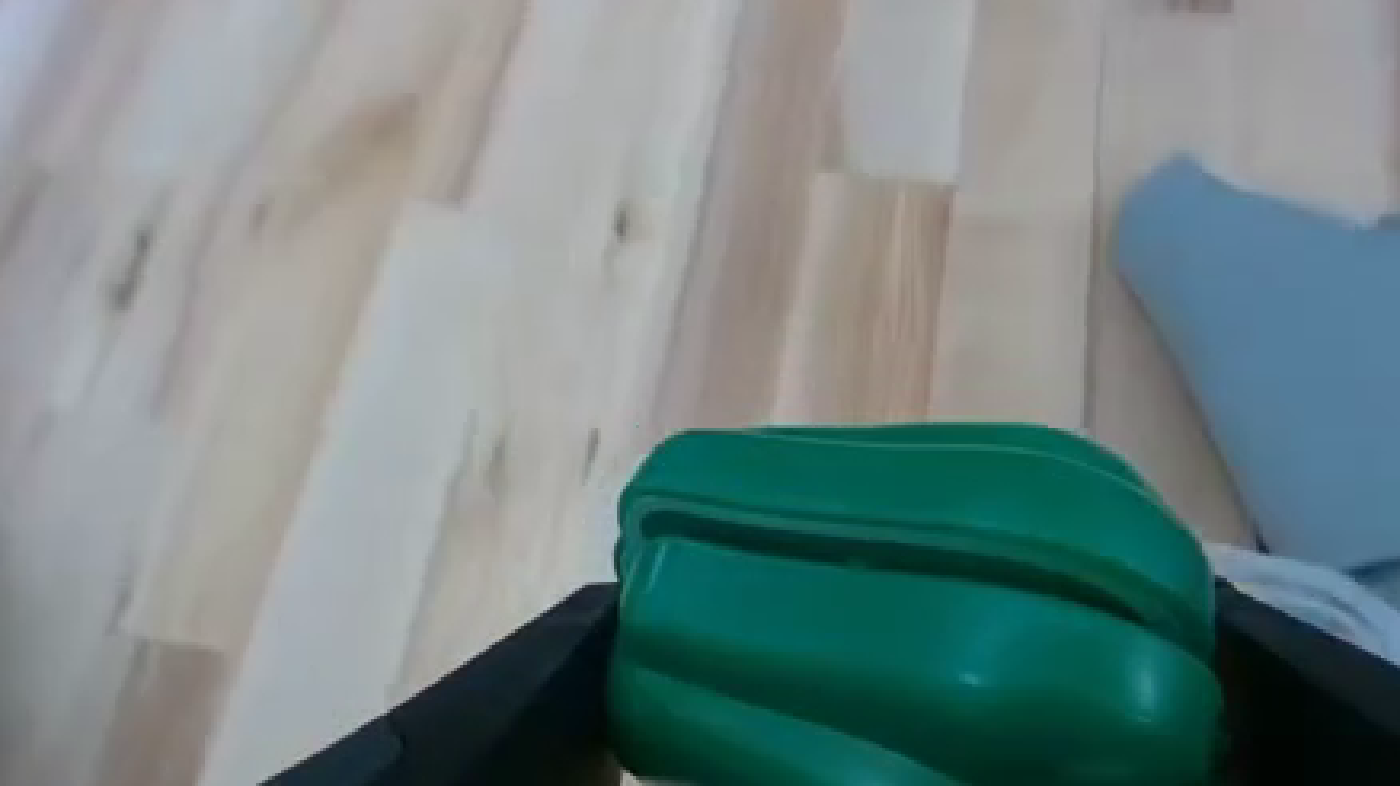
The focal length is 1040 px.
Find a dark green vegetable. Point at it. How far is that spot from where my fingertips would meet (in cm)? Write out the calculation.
Where the fingertips would meet: pixel (898, 633), depth ≈ 11.0 cm
Dark green vegetable: pixel (909, 704), depth ≈ 7.8 cm
Forward = object depth − fingertip depth = 7.8 − 11.0 = -3.2 cm
Right of the fingertips ≈ -0.2 cm
Down from the fingertips ≈ 0.0 cm
Total distance = √(forward² + right² + down²) = √((-3.2)² + (-0.2)² + 0.0²) = 3.2 cm
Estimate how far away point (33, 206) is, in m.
0.339
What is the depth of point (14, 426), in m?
0.308
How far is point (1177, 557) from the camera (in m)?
0.086
